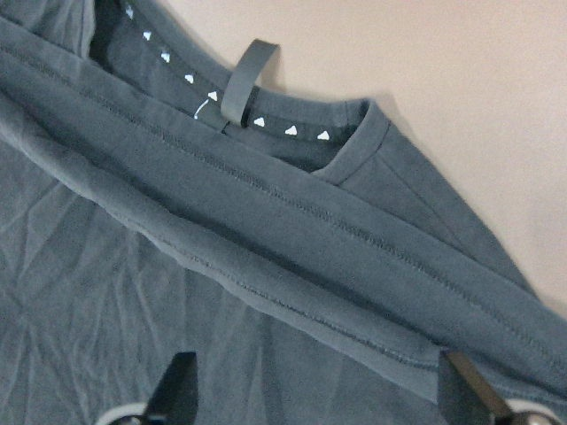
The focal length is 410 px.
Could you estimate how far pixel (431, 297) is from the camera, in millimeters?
Close to 224 millimeters.
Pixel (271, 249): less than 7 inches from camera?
Nope.
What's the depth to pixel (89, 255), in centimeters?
It's 27.7 centimeters away.
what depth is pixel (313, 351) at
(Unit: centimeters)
Pixel (313, 351) sits about 24.3 centimeters away.
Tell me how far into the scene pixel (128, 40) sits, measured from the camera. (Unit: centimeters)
Somewhere near 26.6 centimeters.
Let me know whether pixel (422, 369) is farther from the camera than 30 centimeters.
Nope.
